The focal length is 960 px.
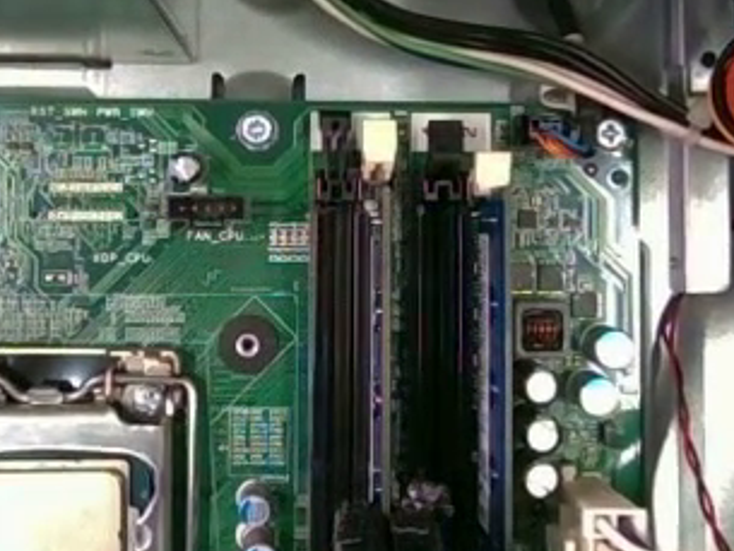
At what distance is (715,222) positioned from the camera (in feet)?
0.677

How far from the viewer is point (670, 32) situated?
0.675ft

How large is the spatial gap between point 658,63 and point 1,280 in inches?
5.73

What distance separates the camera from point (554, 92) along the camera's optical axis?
7.66 inches

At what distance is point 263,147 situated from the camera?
19.2 cm

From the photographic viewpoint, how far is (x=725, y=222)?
0.677 ft

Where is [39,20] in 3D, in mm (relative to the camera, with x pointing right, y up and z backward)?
(-55, 43, -155)

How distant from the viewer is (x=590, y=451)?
194 mm

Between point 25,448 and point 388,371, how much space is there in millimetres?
72

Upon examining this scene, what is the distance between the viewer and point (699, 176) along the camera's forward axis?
205 millimetres

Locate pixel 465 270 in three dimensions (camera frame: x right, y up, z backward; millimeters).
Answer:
(18, 1, -182)

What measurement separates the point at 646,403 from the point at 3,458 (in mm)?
132

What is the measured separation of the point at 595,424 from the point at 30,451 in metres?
0.111

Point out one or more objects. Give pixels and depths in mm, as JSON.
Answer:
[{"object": "processor socket", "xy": [56, 532], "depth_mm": 189}]

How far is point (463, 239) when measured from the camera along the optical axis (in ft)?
0.597
